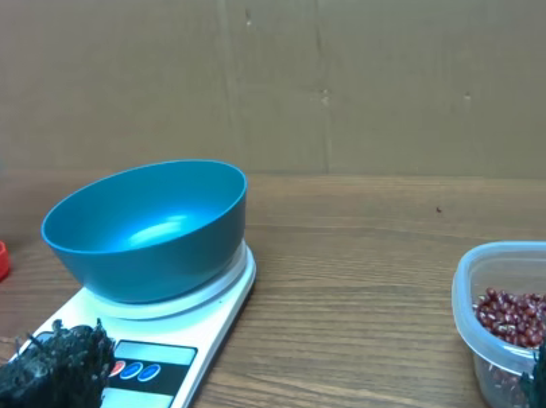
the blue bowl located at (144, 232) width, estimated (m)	0.14
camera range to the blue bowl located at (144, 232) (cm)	43
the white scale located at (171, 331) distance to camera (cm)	34
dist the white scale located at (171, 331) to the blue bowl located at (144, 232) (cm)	13
